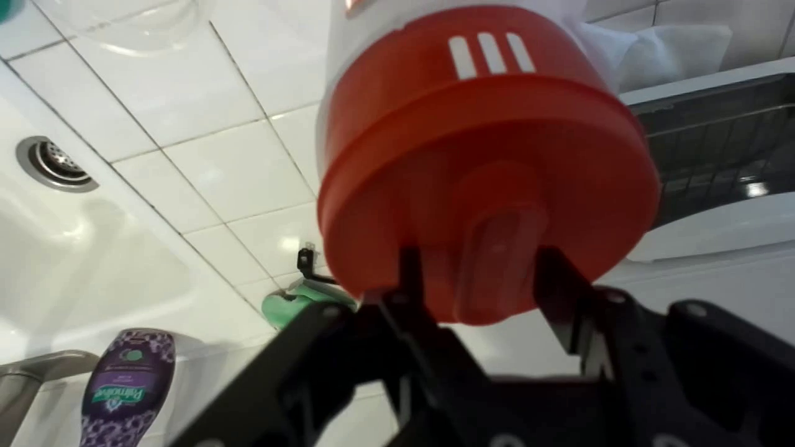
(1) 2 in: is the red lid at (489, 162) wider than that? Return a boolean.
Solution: True
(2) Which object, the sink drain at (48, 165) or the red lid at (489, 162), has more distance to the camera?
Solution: The sink drain
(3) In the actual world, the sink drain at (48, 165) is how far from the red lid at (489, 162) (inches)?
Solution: ~32.0 in
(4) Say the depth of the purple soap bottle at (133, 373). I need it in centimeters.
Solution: ~61.3 cm
